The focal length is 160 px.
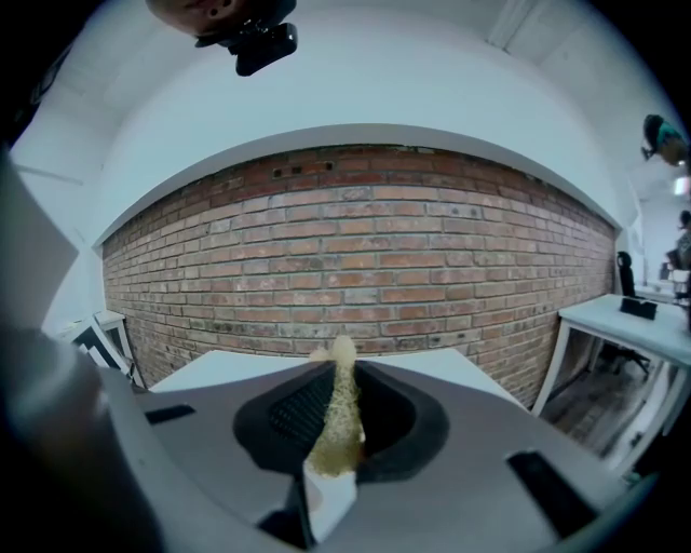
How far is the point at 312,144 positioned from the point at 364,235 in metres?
0.358

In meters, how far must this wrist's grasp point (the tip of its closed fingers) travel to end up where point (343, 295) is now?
0.430

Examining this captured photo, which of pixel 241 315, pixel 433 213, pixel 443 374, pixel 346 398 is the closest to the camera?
pixel 346 398

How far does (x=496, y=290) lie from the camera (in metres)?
0.512

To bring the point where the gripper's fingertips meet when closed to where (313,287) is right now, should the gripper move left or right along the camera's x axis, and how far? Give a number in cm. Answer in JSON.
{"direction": "left", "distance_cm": 10.4}

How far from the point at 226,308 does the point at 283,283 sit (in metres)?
0.279

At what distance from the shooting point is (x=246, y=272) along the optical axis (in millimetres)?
545

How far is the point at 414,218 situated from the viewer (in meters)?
0.512

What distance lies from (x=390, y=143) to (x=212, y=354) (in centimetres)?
91.9

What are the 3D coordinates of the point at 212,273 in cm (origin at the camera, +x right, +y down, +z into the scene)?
(-54.6, -1.9, 55.2)

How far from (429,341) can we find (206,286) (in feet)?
2.963

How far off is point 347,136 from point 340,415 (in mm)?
630

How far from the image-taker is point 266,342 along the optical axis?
55.7cm

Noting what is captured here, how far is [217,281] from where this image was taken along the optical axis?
0.553 m

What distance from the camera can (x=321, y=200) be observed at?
0.521 m

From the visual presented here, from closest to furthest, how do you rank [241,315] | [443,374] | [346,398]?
[346,398] → [443,374] → [241,315]

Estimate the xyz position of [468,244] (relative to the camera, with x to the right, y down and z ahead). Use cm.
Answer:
(44.1, -12.4, 50.8)

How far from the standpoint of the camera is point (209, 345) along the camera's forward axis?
0.572 meters

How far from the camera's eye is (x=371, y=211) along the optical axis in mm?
517

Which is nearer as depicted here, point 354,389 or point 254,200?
point 354,389

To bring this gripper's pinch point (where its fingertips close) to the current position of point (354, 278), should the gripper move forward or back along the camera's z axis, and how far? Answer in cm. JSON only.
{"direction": "forward", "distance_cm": 42.5}

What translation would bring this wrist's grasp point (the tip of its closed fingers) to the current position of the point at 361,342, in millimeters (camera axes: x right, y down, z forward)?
(57, 171, 437)

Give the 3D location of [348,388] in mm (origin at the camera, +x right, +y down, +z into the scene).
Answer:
(1, 76, 100)

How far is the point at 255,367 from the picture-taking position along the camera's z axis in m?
0.384

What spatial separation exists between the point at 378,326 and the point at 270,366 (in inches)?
14.10

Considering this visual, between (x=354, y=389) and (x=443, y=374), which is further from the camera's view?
(x=443, y=374)

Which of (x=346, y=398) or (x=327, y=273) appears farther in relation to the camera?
(x=327, y=273)
